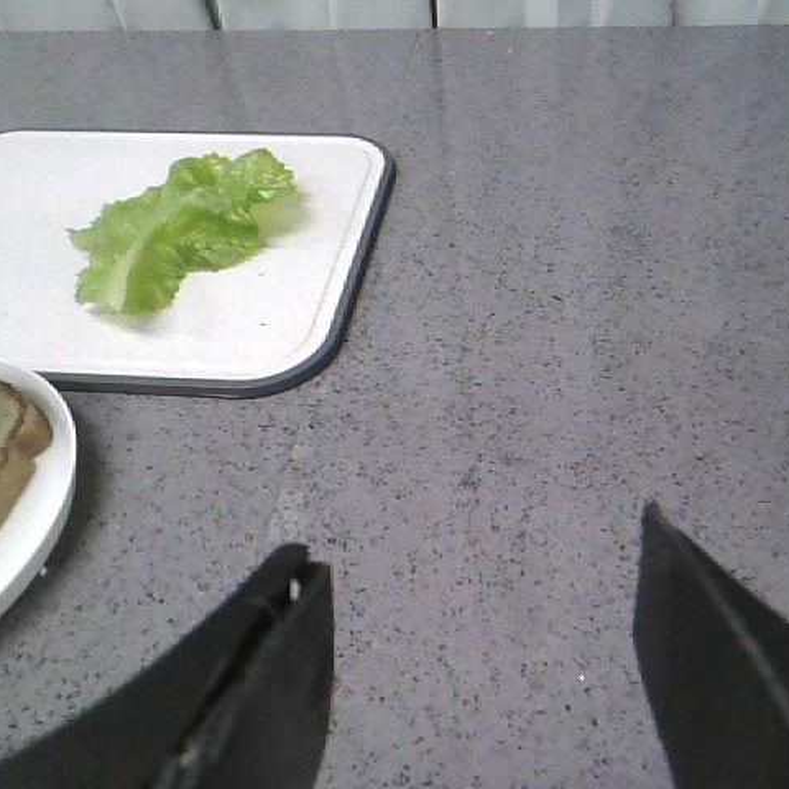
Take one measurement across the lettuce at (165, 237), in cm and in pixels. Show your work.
Real size ≈ 14.3 cm
Endpoints: (75, 292), (285, 166)
Size in the image = sqrt((285 - 75)^2 + (292 - 166)^2) = 245 px
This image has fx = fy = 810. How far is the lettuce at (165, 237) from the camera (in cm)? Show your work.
Distance from the camera = focal length * real size / size in the image = 810 * 14.3 / 245 = 47.3 cm
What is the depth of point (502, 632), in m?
0.309
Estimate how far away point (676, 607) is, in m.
0.096
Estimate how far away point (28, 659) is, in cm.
31.1
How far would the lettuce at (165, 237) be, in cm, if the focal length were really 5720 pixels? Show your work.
Distance from the camera = focal length * real size / size in the image = 5720 * 14.3 / 245 = 333.9 cm
